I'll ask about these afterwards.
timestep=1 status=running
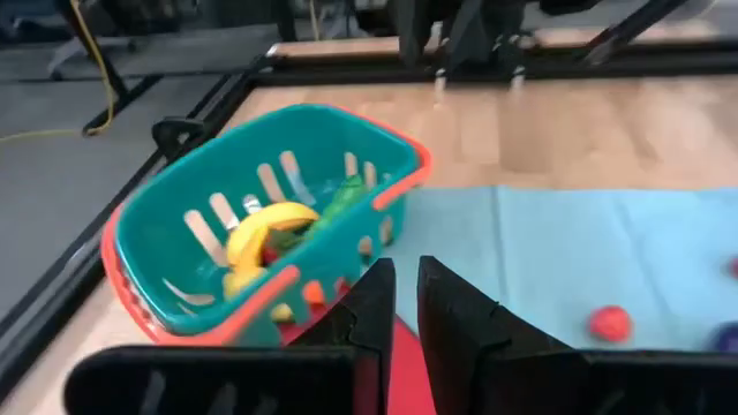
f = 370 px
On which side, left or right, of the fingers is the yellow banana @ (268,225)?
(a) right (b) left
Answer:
(b)
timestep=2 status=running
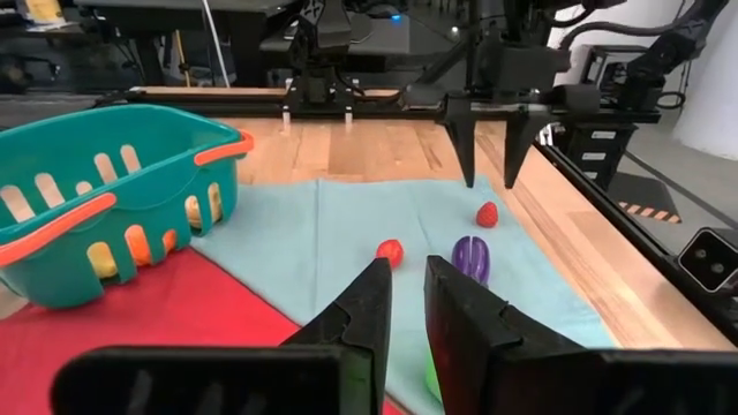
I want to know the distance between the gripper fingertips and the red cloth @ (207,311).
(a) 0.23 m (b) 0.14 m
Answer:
(a)
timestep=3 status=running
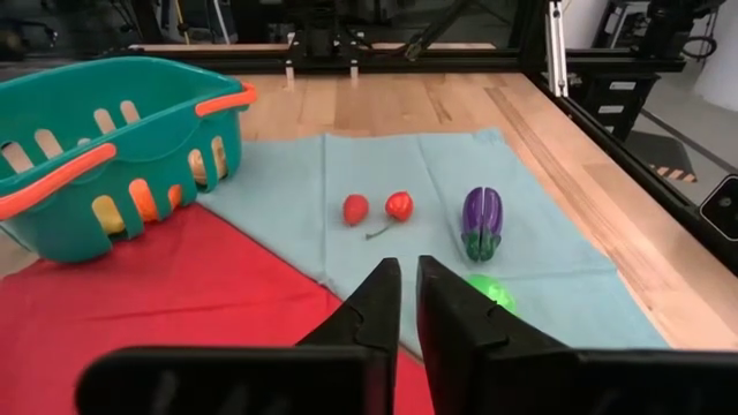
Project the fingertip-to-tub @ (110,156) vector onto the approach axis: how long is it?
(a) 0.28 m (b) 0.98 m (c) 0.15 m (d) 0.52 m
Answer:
(c)
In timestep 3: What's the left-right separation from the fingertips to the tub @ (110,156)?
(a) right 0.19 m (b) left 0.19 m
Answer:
(b)
